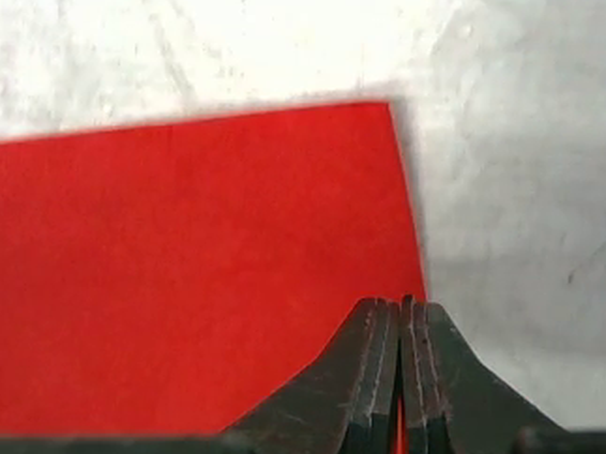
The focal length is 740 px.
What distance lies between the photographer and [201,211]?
180mm

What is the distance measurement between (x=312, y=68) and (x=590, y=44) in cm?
5.9

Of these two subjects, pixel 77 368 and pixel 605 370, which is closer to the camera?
pixel 605 370

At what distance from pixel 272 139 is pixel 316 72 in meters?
0.018

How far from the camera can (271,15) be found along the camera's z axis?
0.162 meters

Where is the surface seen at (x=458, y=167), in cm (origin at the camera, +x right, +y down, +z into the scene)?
(3.5, -1.3, 16.1)

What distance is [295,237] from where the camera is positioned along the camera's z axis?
175 millimetres

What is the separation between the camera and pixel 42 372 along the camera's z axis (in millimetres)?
207

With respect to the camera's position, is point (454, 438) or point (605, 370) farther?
point (605, 370)

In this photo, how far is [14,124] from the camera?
0.187 metres

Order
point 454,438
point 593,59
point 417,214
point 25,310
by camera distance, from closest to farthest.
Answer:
point 454,438, point 593,59, point 417,214, point 25,310

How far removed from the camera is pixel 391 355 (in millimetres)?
113

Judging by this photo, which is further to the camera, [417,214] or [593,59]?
[417,214]

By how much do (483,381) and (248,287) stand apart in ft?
0.313

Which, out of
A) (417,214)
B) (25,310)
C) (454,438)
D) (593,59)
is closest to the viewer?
(454,438)

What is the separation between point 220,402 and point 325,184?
65 mm

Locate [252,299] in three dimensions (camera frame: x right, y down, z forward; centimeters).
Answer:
(-1.2, 1.7, 18.3)

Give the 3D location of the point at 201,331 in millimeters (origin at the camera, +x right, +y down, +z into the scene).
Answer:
(-25, 26, 190)

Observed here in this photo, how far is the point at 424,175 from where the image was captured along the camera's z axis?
0.163 metres

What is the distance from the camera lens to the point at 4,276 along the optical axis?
0.201m

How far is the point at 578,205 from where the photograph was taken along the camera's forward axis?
0.156 meters

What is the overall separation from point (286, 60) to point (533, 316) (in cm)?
8.1

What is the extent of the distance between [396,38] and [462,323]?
67 mm
